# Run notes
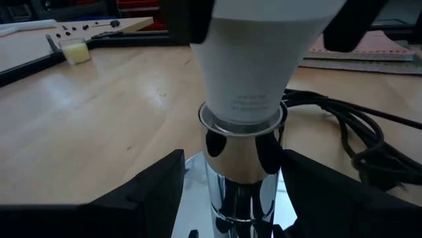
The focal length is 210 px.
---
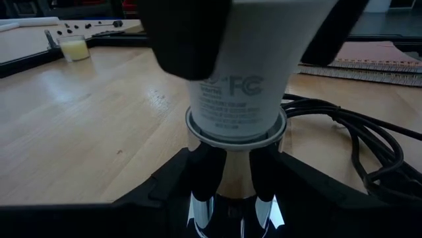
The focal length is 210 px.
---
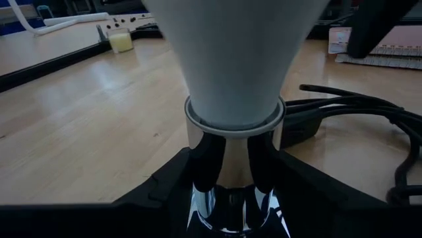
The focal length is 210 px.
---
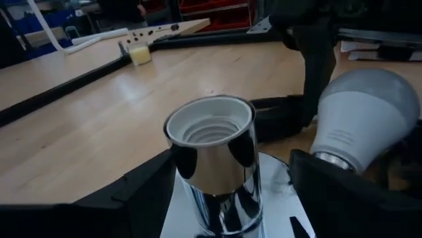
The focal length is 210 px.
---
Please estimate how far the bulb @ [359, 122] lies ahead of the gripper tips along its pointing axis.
Looks like 2.5 cm.

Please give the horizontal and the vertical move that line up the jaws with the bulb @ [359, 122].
7.9 cm right and 1.1 cm up.

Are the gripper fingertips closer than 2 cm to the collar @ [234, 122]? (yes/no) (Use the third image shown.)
no

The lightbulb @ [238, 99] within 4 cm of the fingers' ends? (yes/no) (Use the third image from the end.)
no

